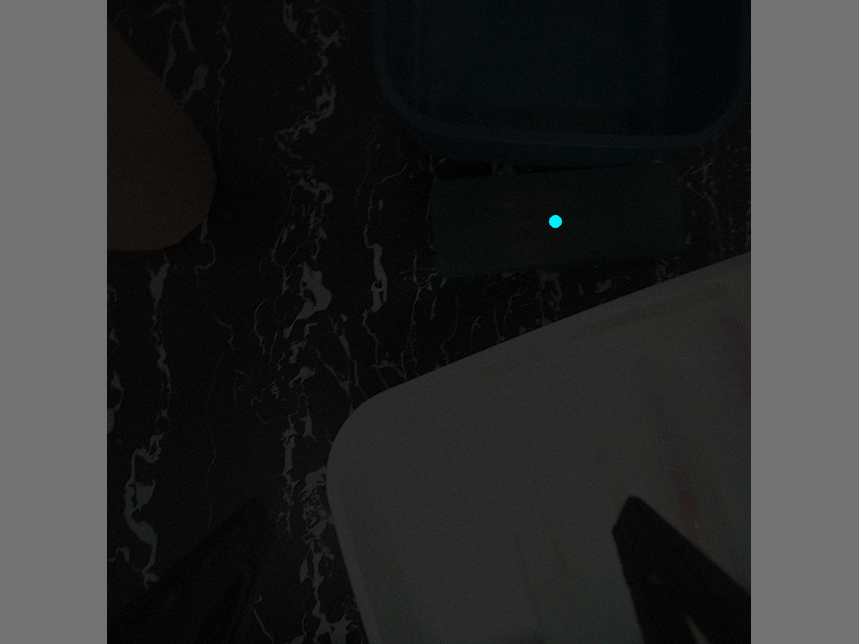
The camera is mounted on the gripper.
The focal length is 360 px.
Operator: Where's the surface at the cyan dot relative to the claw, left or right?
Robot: right
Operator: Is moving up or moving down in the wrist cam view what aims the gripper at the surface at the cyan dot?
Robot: up
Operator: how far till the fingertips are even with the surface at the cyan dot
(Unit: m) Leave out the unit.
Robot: 0.213
